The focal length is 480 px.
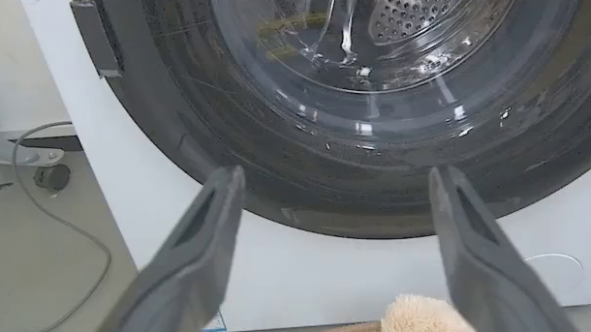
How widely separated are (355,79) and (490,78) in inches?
5.23

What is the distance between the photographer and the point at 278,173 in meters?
0.456

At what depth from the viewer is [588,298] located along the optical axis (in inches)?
23.82

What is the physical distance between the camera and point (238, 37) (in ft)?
1.395

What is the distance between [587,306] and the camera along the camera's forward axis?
0.641m

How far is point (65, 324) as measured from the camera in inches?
30.16

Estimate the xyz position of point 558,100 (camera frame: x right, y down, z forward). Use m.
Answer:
(0.230, -0.058, 0.390)

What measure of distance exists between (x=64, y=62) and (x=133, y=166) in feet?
0.394

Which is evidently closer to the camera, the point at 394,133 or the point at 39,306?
the point at 394,133

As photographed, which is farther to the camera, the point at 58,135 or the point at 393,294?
the point at 58,135

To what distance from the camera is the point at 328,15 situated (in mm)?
428

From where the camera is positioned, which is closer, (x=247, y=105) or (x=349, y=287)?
(x=247, y=105)

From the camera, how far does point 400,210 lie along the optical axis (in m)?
0.468

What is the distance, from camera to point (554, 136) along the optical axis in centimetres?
40.6

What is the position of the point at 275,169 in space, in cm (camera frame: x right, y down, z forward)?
(-1.9, 0.4, 45.5)

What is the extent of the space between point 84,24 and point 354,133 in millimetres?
252

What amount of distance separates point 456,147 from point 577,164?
112 millimetres

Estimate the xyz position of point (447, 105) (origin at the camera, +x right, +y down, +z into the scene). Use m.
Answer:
(0.150, -0.060, 0.457)

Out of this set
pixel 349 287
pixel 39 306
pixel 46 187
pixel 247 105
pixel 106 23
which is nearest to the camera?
pixel 106 23

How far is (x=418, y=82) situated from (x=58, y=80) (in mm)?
334

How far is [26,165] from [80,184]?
0.522ft

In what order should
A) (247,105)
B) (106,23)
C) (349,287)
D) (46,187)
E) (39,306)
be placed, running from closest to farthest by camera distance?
1. (106,23)
2. (247,105)
3. (349,287)
4. (39,306)
5. (46,187)

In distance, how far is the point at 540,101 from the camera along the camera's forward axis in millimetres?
398
